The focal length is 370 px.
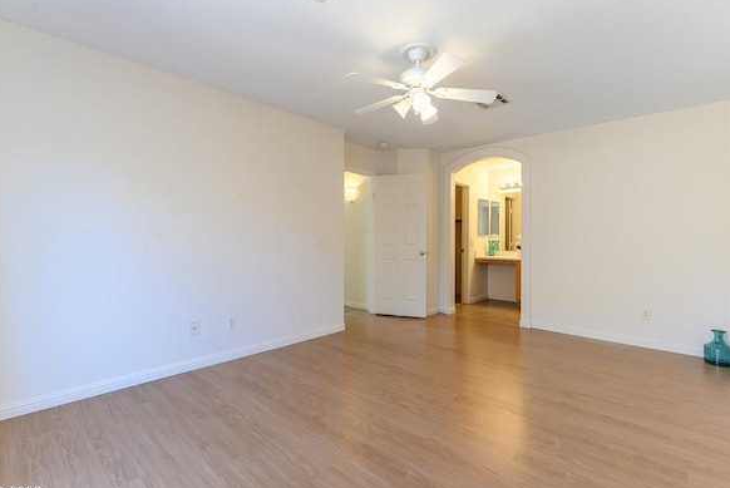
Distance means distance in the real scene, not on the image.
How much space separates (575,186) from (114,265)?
4.85 meters

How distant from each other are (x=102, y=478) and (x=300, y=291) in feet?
8.11

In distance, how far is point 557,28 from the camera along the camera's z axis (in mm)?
2284

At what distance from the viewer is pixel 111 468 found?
1948 mm

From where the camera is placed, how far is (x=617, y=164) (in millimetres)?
4121

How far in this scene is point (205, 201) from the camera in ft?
11.1

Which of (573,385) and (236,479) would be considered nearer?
(236,479)

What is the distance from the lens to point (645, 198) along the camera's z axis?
3.96 metres

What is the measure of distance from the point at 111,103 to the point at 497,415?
3605 millimetres

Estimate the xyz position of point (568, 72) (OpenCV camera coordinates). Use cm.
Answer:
(164, -138, 290)

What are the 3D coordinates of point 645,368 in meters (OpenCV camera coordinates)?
(2.56, 1.13, 3.30)

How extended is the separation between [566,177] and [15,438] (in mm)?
5479

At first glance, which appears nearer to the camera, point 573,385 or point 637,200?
point 573,385

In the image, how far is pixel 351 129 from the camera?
4537 mm

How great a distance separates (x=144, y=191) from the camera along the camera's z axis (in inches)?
119

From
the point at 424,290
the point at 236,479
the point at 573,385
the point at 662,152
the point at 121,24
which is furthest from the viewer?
the point at 424,290

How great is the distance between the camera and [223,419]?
2.43m

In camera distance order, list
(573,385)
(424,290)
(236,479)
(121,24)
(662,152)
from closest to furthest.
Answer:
(236,479) → (121,24) → (573,385) → (662,152) → (424,290)

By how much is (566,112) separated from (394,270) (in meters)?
2.98

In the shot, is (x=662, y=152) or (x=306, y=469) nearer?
(x=306, y=469)

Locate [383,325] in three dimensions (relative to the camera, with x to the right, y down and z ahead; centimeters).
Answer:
(25, 110, 495)

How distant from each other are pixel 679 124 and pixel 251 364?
4.92 metres

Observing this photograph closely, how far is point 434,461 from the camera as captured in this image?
6.45 ft
